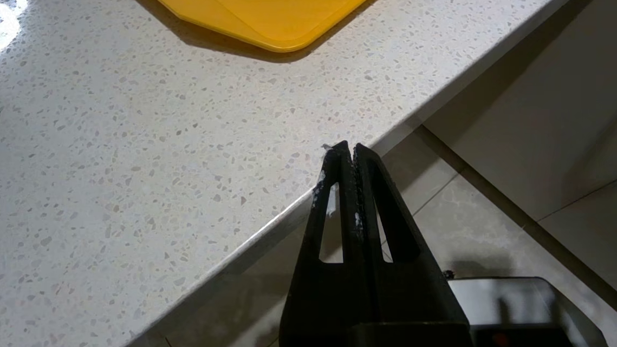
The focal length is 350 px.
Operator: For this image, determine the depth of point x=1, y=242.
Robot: 200 millimetres.
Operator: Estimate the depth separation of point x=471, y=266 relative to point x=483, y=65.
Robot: 723 millimetres.
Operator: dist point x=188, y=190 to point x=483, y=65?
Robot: 227 millimetres.
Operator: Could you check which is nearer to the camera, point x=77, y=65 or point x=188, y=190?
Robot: Point x=188, y=190.
